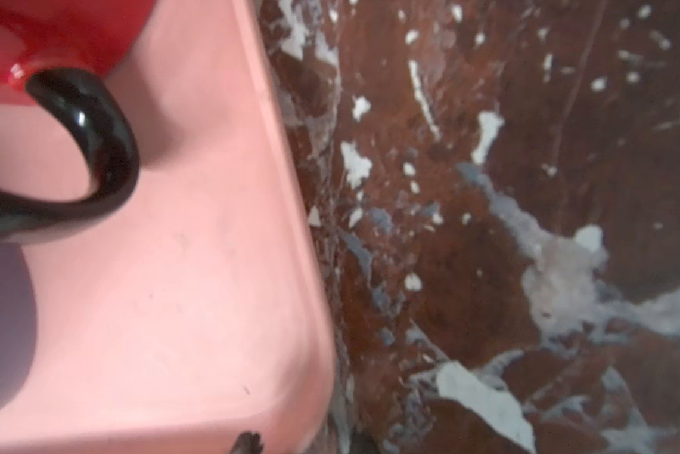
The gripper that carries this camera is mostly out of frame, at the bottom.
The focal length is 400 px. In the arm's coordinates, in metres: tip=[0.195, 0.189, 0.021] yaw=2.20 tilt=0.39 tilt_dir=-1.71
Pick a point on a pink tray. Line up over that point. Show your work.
Pink tray: at (185, 343)
Going straight down, the gripper lands at: (301, 435)
Offset right in the image ≈ -0.035 m
Offset up in the image ≈ 0.014 m
Image right, in the arm's axes = (cos(yaw), sin(yaw)) = (cos(2.20), sin(2.20)) = (-0.589, 0.808)
Image up, in the arm's axes = (-sin(yaw), cos(yaw)) = (-0.808, -0.589)
Move = offset right × image right + offset up × image up = -0.035 × (-0.589, 0.808) + 0.014 × (-0.808, -0.589) = (0.009, -0.037) m
Target = tip + move = (0.195, 0.189) + (0.009, -0.037) = (0.204, 0.152) m
Length of the move = √(0.009² + (-0.037)²) = 0.038 m
Lined up before moving (within 0.02 m)? 0.038 ≥ 0.02, so no
